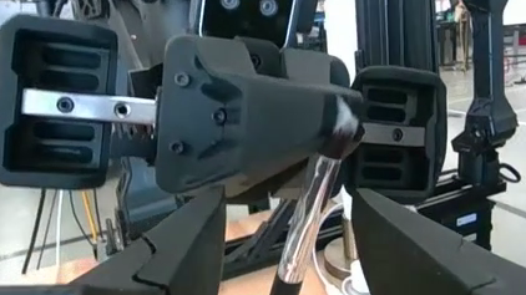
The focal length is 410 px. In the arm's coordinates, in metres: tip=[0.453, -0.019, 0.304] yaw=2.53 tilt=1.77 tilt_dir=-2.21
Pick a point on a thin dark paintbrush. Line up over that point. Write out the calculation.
Thin dark paintbrush: pixel (302, 240)
Spot straight below the gripper: (290, 203)
Offset right in the picture ≈ 0.002 m
Offset up in the picture ≈ 0.003 m
Picture right, in the arm's axes = (cos(yaw), sin(yaw)) = (cos(2.53), sin(2.53)) = (-0.819, 0.574)
Picture up, in the arm's axes = (-sin(yaw), cos(yaw)) = (-0.574, -0.819)
Move = offset right × picture right + offset up × picture up = 0.002 × (-0.819, 0.574) + 0.003 × (-0.574, -0.819) = (-0.003, -0.001) m
Goal = tip + move = (0.453, -0.019) + (-0.003, -0.001) = (0.450, -0.020) m
Distance to move = √((-0.003)² + (-0.001)²) = 0.003 m
Lined up before moving (within 0.02 m)? 0.003 < 0.02, so yes
